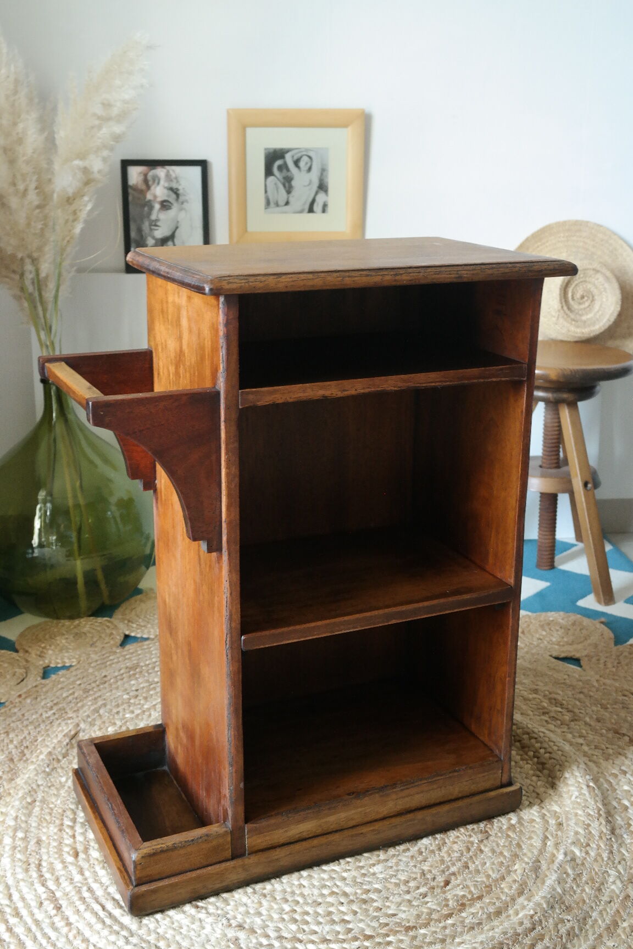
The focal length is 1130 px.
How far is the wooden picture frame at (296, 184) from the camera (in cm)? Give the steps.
Opposite edges: (227, 176), (366, 176)
Physical size ≈ 28.8 cm
Size in pixels = 366 - 227 = 139 px
Distance from the camera = focal length × physical size / size in pixels = 1130 × 28.8 / 139 = 234.1 cm
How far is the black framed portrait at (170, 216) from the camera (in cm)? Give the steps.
Opposite edges: (125, 159), (125, 260)
Physical size ≈ 21.1 cm
Size in pixels = 260 - 159 = 101 px
Distance from the camera = focal length × physical size / size in pixels = 1130 × 21.1 / 101 = 236.1 cm
